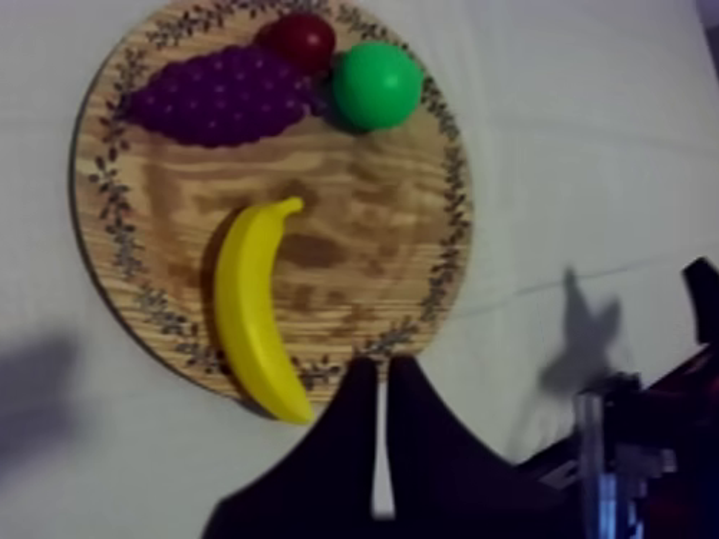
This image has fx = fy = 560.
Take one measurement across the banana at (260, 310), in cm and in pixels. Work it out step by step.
Real size ~ 13.2 cm
Endpoints: (255, 206), (266, 409)
Apparent size = sqrt((266 - 255)**2 + (409 - 206)**2) = 203 px
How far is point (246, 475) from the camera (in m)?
0.358
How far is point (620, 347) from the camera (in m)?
0.612
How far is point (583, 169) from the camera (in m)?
0.614
